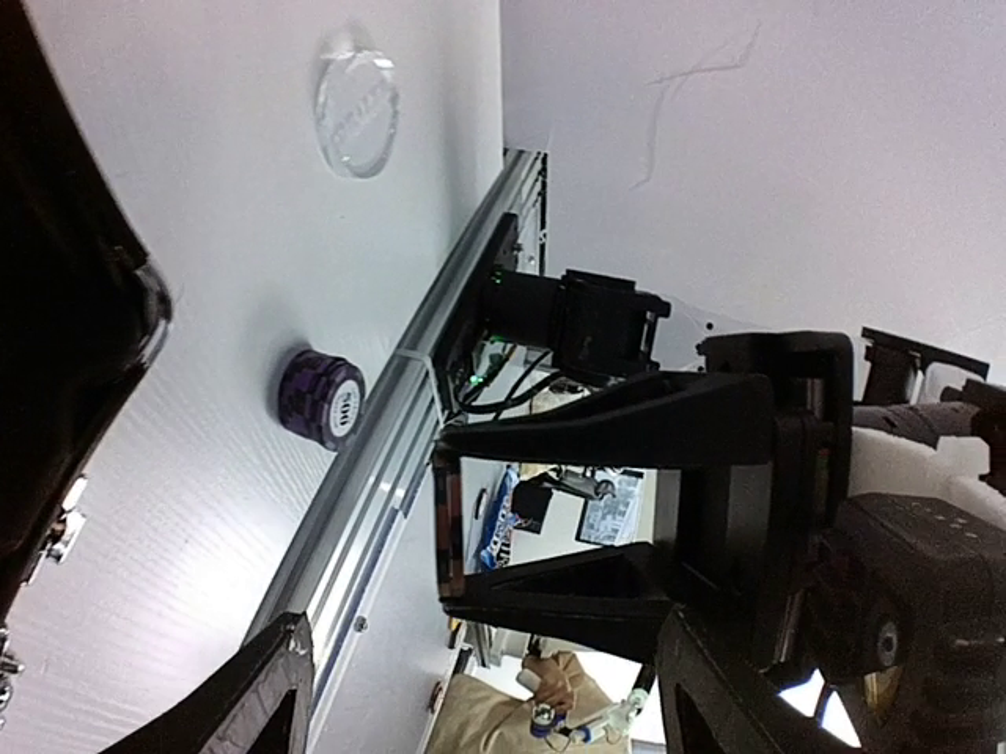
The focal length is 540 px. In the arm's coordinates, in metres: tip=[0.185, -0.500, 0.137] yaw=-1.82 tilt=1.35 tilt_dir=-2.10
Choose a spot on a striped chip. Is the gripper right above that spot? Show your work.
Striped chip: pixel (448, 527)
Where the gripper would land: (57, 489)
Error right in the image ≈ 0.028 m
Error up in the image ≈ -0.006 m
Image right, in the arm's axes = (cos(yaw), sin(yaw)) = (cos(-1.82), sin(-1.82)) = (-0.247, -0.969)
Image up, in the arm's axes = (-sin(yaw), cos(yaw)) = (0.969, -0.247)
Move = error right × image right + error up × image up = 0.028 × (-0.247, -0.969) + (-0.006) × (0.969, -0.247) = (-0.013, -0.026) m
Target = tip + move = (0.185, -0.500) + (-0.013, -0.026) = (0.172, -0.526) m
Length of the move = √((-0.013)² + (-0.026)²) = 0.029 m
Lined up (within 0.02 m)? 0.029 ≥ 0.02, so no
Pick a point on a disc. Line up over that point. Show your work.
Disc: pixel (360, 113)
Where the gripper would land: (57, 489)
Error right in the image ≈ 0.191 m
Error up in the image ≈ 0.043 m
Image right, in the arm's axes = (cos(yaw), sin(yaw)) = (cos(-1.82), sin(-1.82)) = (-0.247, -0.969)
Image up, in the arm's axes = (-sin(yaw), cos(yaw)) = (0.969, -0.247)
Move = error right × image right + error up × image up = 0.191 × (-0.247, -0.969) + 0.043 × (0.969, -0.247) = (-0.006, -0.196) m
Target = tip + move = (0.185, -0.500) + (-0.006, -0.196) = (0.179, -0.696) m
Length of the move = √((-0.006)² + (-0.196)²) = 0.196 m
Already lined up (within 0.02 m)? 0.196 ≥ 0.02, so no
